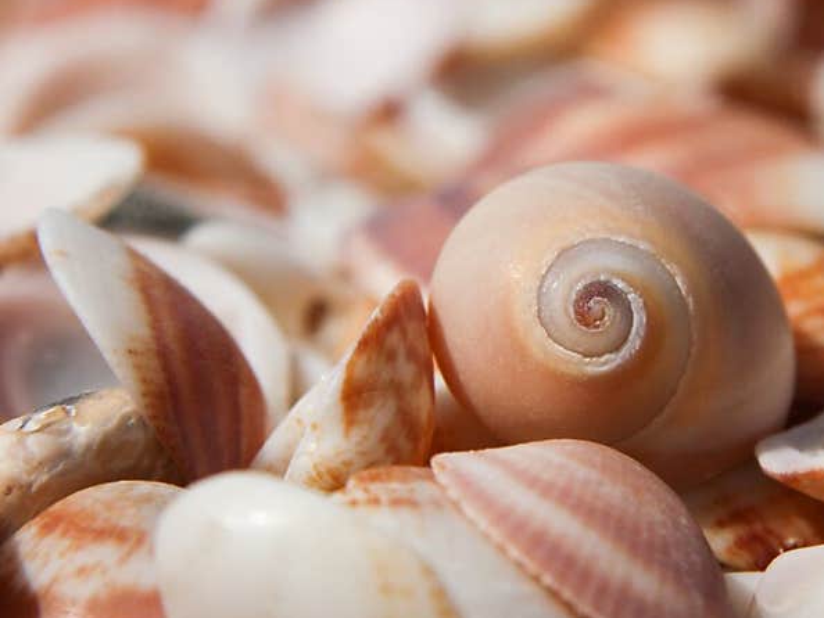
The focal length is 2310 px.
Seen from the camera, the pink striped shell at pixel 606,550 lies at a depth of eleven centimetres.
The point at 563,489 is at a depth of eleven centimetres.
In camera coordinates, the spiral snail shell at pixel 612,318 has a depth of twelve centimetres.
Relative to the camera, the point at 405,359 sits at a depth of twelve centimetres.
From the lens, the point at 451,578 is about eleven centimetres away.
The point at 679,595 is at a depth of eleven centimetres.
